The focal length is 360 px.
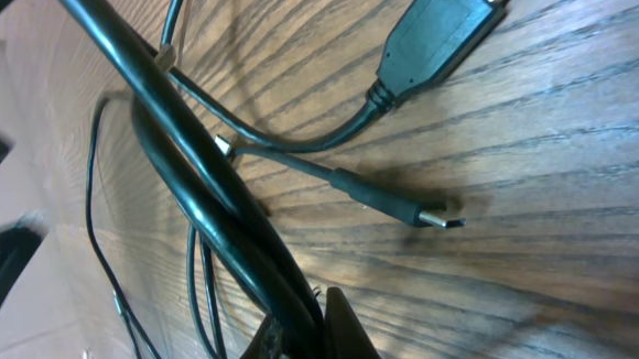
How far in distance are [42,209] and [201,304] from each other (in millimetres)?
755

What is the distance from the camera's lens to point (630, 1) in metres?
0.060

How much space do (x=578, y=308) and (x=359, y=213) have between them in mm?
62

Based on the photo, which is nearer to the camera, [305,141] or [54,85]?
[305,141]

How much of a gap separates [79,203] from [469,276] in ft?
1.780

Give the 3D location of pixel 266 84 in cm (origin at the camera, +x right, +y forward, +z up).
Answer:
(-2.1, 13.7, 3.7)

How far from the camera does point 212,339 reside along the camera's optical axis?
0.785 ft

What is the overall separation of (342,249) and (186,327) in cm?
20.3

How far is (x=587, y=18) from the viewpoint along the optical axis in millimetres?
64

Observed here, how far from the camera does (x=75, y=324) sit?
0.795 m

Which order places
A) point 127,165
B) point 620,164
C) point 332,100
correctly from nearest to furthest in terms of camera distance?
point 620,164, point 332,100, point 127,165

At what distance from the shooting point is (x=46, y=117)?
1.785 ft

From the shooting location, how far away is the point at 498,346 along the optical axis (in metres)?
0.092

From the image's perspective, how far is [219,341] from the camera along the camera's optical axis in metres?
0.219

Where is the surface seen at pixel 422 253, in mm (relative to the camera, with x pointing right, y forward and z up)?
(30, 103, -21)

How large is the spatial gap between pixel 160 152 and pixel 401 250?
73 mm

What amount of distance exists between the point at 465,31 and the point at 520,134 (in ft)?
0.084

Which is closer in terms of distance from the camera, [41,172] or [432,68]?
[432,68]

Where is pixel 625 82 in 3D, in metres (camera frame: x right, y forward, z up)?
(0.055, 0.063, 0.018)

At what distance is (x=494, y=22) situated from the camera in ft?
0.246

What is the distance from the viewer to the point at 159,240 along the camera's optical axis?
10.79 inches

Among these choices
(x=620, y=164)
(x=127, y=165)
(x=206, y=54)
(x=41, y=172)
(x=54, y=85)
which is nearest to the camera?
(x=620, y=164)

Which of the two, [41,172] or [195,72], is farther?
[41,172]
